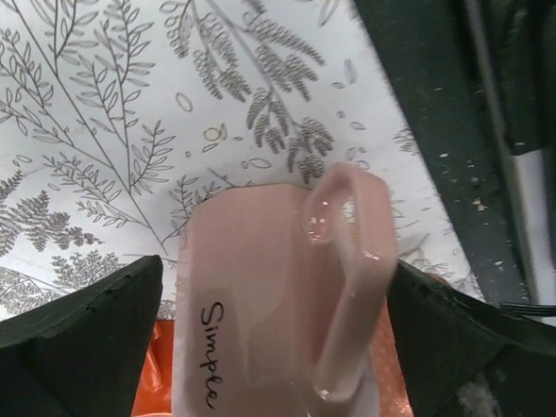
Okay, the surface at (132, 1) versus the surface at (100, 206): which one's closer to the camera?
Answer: The surface at (132, 1)
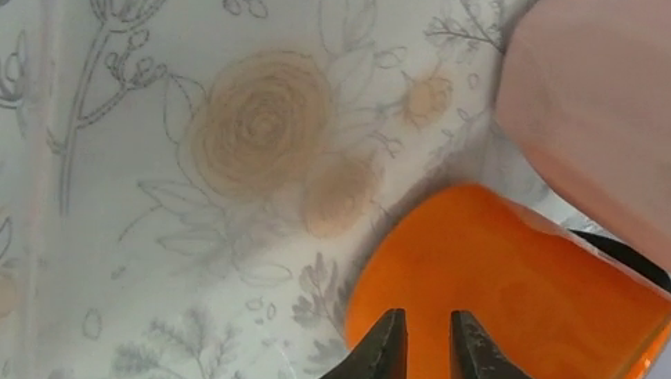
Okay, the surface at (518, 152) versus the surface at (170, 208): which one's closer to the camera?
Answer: The surface at (170, 208)
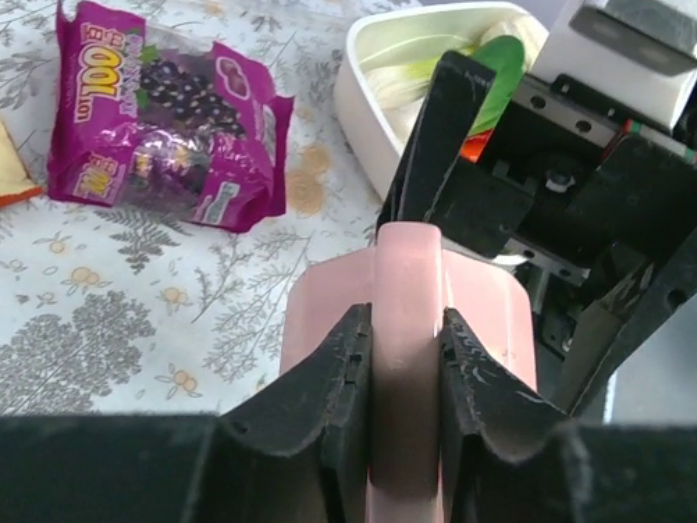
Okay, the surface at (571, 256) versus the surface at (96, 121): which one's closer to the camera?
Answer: The surface at (571, 256)
